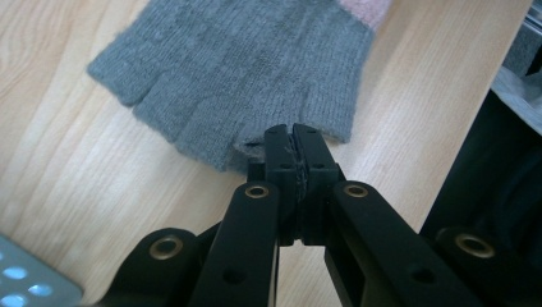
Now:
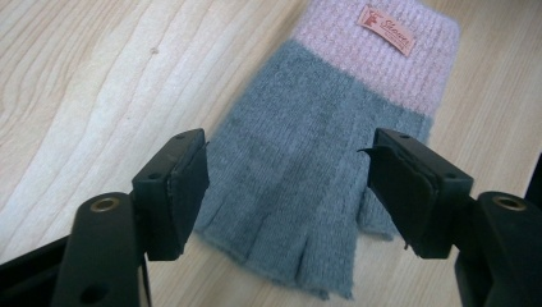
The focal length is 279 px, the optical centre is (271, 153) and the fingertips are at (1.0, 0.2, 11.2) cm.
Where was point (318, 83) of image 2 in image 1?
out of view
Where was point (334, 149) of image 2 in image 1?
[280, 39]
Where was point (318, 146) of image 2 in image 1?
[264, 32]
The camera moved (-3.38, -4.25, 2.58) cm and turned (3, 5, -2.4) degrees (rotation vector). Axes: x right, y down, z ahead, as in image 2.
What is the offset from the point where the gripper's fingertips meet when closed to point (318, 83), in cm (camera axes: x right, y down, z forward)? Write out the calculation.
In image 1: out of view, so can't triangulate
Estimated depth ~ 15.2 cm
Right of the camera = (x - centre x) * depth / focal length = (318 - 271) * 15.2 / 279 = 2.6 cm
Down from the camera = (y - centre y) * depth / focal length = (83 - 153) * 15.2 / 279 = -3.8 cm
Offset = (right, down, depth) - fingertips = (2.6, -3.8, 15.2) - (1.0, 0.2, 11.2) = (1.6, -4.0, 4.0) cm
Is that point where the fingertips would close? no
